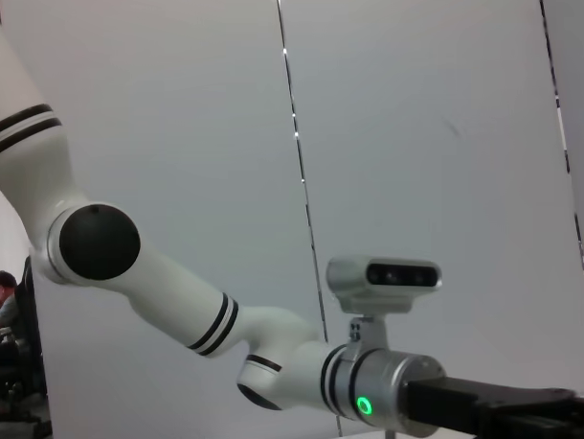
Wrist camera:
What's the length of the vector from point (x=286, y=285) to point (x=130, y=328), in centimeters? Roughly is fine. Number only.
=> 22
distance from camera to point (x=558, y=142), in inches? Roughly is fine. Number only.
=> 33
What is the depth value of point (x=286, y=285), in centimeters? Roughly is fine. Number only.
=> 82
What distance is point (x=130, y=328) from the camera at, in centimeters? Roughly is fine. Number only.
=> 79
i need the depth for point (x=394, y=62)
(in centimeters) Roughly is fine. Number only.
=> 83
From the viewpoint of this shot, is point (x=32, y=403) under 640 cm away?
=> Yes
